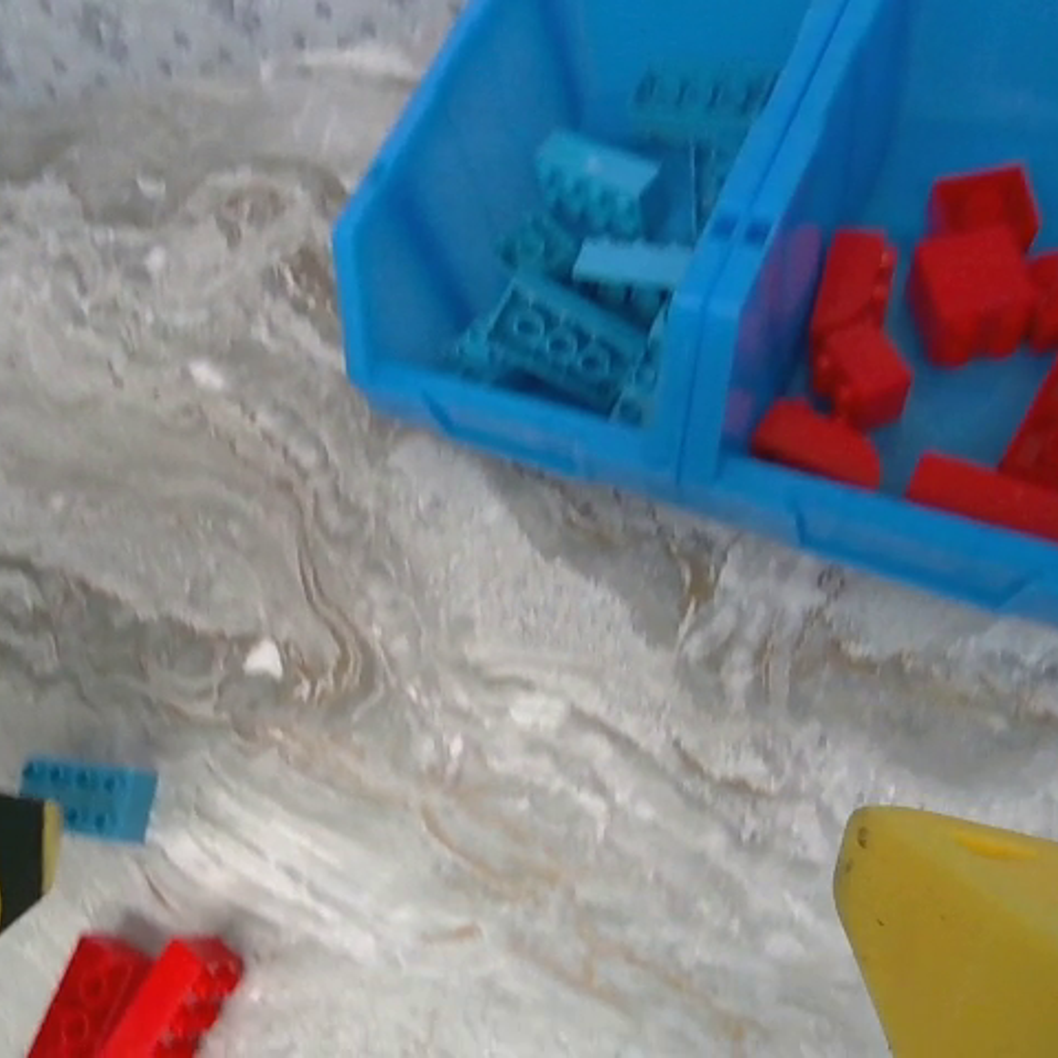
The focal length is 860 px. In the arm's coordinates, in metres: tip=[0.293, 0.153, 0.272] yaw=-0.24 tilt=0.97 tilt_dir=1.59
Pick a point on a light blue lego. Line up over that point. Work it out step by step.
Light blue lego: at (602, 188)
Where the gripper would land: (671, 930)
Gap right in the image ~ 0.023 m, after correcting for the viewing angle (in raw pixels, the point is left of the landing spot)
Gap up in the image ~ 0.314 m
Image right, in the arm's axes = (cos(yaw), sin(yaw)) = (cos(-0.24), sin(-0.24)) = (0.971, -0.238)
Image up, in the arm's axes = (-sin(yaw), cos(yaw)) = (0.238, 0.971)
Move = gap right * image right + gap up * image up = 0.023 * (0.971, -0.238) + 0.314 * (0.238, 0.971) = (0.097, 0.299) m
Goal = tip + move = (0.293, 0.153) + (0.097, 0.299) = (0.390, 0.452) m
Length of the move = sqrt(0.097**2 + 0.299**2) = 0.314 m
Lined up to begin with (within 0.02 m)? 0.314 >= 0.02, so no
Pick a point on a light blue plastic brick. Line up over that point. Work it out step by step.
Light blue plastic brick: at (106, 803)
Where the gripper would land: (671, 930)
Gap right in the image ~ -0.235 m
Gap up in the image ~ 0.059 m
Image right, in the arm's axes = (cos(yaw), sin(yaw)) = (cos(-0.24), sin(-0.24)) = (0.971, -0.238)
Image up, in the arm's axes = (-sin(yaw), cos(yaw)) = (0.238, 0.971)
Move = gap right * image right + gap up * image up = -0.235 * (0.971, -0.238) + 0.059 * (0.238, 0.971) = (-0.214, 0.113) m
Goal = tip + move = (0.293, 0.153) + (-0.214, 0.113) = (0.079, 0.266) m
Length of the move = sqrt((-0.214)**2 + 0.113**2) = 0.242 m
Lined up to begin with (within 0.02 m)? 0.242 >= 0.02, so no
